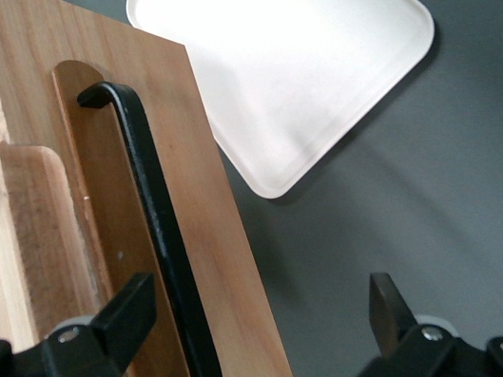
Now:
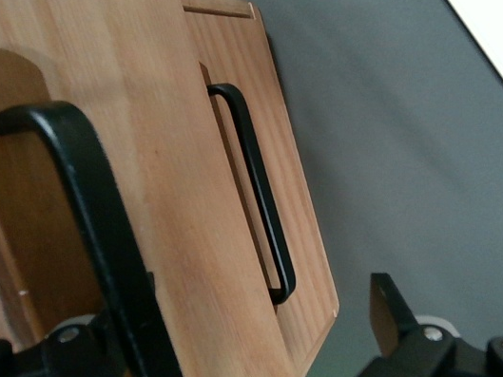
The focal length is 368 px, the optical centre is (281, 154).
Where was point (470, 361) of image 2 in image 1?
on the gripper
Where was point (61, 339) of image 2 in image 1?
on the gripper
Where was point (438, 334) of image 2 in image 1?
on the gripper
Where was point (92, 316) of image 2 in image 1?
on the gripper
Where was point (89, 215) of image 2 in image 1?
on the gripper
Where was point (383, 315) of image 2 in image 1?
on the gripper
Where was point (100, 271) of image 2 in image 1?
on the gripper
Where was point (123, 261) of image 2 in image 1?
on the gripper
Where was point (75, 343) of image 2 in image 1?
on the gripper
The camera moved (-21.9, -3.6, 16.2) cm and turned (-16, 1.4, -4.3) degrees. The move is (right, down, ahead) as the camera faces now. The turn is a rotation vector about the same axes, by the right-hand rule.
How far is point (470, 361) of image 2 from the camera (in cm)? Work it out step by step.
In image 1: it moves with the camera, so can't triangulate
Estimated depth ≈ 9.2 cm
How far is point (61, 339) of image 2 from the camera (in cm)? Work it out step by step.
In image 1: it moves with the camera, so can't triangulate
Estimated depth ≈ 9.4 cm
